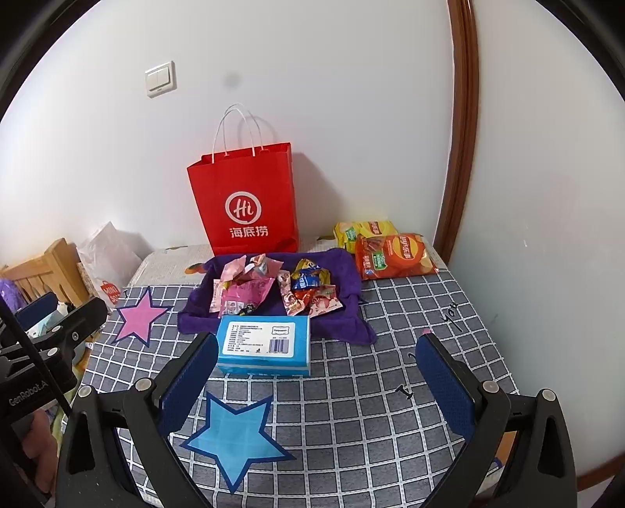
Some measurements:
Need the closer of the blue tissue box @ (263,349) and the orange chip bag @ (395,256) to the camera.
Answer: the blue tissue box
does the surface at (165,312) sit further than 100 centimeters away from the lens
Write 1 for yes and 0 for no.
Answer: 0
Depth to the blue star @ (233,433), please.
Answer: 27.6 centimeters
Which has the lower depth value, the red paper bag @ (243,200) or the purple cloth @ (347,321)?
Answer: the purple cloth
